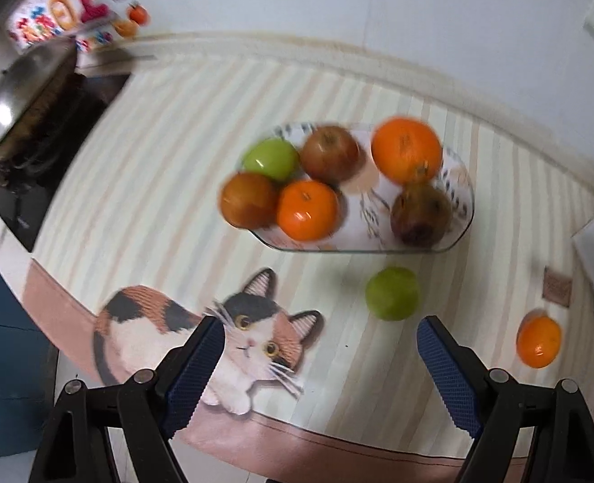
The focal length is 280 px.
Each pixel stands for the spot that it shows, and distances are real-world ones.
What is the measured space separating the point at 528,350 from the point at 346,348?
22.2 centimetres

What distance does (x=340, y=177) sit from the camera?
0.935 feet

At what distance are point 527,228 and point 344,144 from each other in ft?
0.943

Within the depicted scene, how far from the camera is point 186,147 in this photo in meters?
0.353

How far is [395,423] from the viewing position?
23.6 centimetres

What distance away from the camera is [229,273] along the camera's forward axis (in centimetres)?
29.7

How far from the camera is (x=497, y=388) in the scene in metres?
0.057

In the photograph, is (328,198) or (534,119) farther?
(534,119)

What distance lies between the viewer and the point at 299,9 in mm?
299

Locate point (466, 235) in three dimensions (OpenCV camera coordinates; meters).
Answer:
(0.205, -0.007, 0.293)

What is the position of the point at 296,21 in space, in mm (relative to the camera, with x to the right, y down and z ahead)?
(-9, -330, 321)

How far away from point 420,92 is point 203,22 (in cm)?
39.1

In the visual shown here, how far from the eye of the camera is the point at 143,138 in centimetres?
36.6

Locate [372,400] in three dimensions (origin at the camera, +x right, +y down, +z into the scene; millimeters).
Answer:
(76, 165, 247)

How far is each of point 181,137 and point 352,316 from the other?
0.330m

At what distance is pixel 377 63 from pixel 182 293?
409mm

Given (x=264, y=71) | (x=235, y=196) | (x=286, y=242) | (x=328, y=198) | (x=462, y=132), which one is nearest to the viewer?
(x=235, y=196)

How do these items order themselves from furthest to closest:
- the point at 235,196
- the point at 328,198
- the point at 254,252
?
the point at 254,252
the point at 328,198
the point at 235,196

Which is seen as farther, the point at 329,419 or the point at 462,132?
the point at 462,132

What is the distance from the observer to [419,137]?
243 mm

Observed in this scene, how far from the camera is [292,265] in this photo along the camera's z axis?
296mm

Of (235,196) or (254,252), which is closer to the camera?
(235,196)

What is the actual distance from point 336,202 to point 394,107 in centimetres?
21.0
